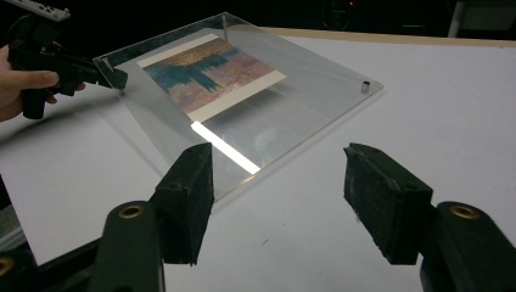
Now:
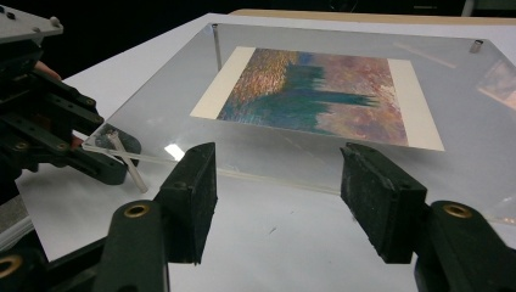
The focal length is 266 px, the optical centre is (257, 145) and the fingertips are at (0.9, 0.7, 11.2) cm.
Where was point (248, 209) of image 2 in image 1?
[242, 221]
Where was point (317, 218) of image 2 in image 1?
[309, 229]
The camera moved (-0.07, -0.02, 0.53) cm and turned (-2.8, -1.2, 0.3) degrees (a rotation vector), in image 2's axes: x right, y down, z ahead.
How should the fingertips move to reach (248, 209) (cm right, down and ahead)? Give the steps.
Match in image 1: (242, 221)
Lens distortion: small
Corrected for the turn = (242, 221) rotated by (2.8, 1.2, -0.3) degrees = (248, 207)
Parallax in y = 207 - 209 = -2 px, too small to triangulate
Depth ≈ 19.9 cm
Right of the camera = (x - centre x) · depth / focal length = (248 - 257) · 19.9 / 266 = -0.7 cm
Down from the camera = (y - centre y) · depth / focal length = (209 - 145) · 19.9 / 266 = 4.8 cm
Offset = (right, down, depth) - fingertips = (-0.7, 4.8, 19.9) - (0.9, 0.7, 11.2) = (-1.6, 4.1, 8.7) cm
Would closing now pinch that exact spot? no
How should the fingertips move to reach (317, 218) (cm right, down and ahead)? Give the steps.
Match in image 1: (309, 229)
Lens distortion: small
Corrected for the turn = (309, 229) rotated by (2.8, 1.2, -0.3) degrees = (314, 215)
Parallax in x = 314 - 317 = -3 px, too small to triangulate
Depth ≈ 18.2 cm
Right of the camera = (x - centre x) · depth / focal length = (317 - 257) · 18.2 / 266 = 4.1 cm
Down from the camera = (y - centre y) · depth / focal length = (218 - 145) · 18.2 / 266 = 5.0 cm
Offset = (right, down, depth) - fingertips = (4.1, 5.0, 18.2) - (0.9, 0.7, 11.2) = (3.2, 4.3, 7.0) cm
Would closing now pinch that exact spot? no
